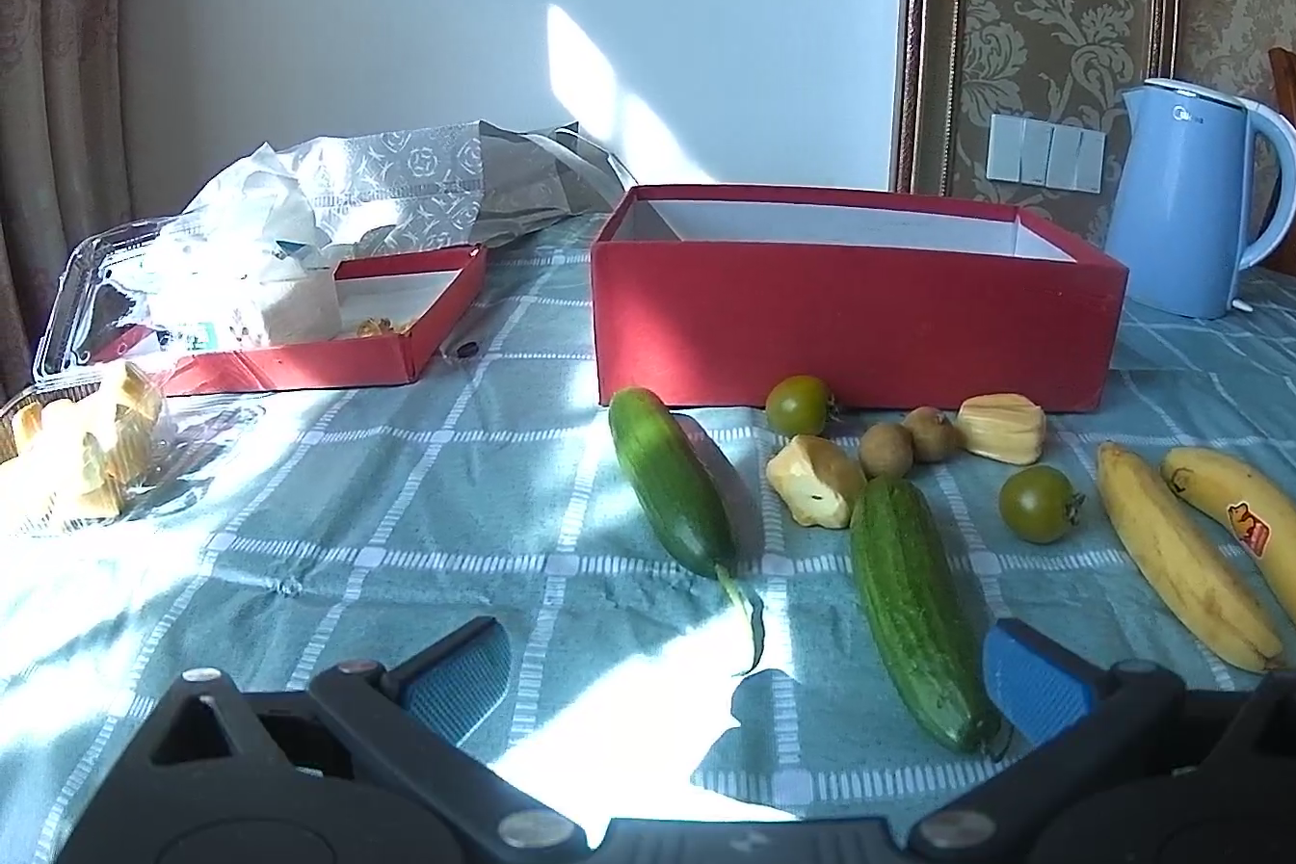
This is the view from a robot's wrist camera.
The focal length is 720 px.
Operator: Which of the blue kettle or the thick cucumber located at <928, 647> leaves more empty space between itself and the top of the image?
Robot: the thick cucumber
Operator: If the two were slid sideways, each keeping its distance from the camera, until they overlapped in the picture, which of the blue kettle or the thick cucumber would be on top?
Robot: the thick cucumber
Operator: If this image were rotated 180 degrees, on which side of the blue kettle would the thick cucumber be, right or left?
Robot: right
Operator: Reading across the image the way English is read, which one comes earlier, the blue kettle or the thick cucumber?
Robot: the thick cucumber
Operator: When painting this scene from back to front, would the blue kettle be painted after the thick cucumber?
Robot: no
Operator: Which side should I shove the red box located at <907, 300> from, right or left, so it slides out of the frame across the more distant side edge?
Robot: right
